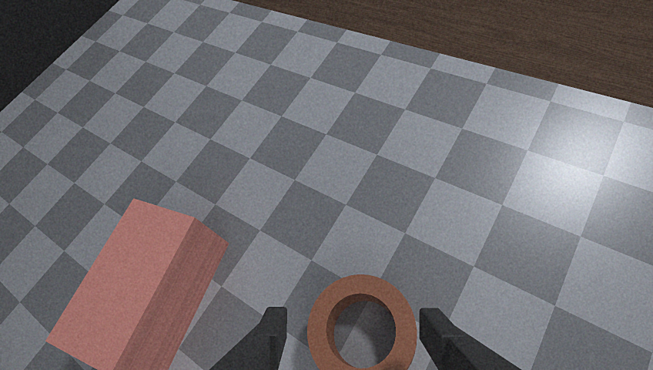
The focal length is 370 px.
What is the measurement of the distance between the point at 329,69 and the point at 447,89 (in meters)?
0.086

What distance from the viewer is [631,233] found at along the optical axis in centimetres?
18.1

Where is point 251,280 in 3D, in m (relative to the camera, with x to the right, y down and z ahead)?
(-0.043, 0.054, 0.211)

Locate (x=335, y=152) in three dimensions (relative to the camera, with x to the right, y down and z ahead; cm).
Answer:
(0.6, -2.1, 23.9)

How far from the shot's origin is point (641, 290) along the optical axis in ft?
0.554

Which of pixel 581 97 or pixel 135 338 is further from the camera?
pixel 581 97

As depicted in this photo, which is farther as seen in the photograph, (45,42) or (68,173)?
(45,42)

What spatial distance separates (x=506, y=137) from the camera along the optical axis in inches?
8.62

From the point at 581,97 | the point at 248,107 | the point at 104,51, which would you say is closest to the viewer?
the point at 581,97

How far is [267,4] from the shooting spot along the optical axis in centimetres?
160.4

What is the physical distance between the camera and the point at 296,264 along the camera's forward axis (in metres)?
0.210

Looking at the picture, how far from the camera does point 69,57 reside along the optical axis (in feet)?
1.161

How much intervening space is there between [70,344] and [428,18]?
4.795ft

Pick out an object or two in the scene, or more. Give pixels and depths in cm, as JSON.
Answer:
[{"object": "block", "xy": [140, 291], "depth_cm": 17.6}]

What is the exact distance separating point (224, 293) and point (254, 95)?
146 mm

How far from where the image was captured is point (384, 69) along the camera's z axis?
263 millimetres

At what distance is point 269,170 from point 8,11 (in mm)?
408

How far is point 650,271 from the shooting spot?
0.172 metres
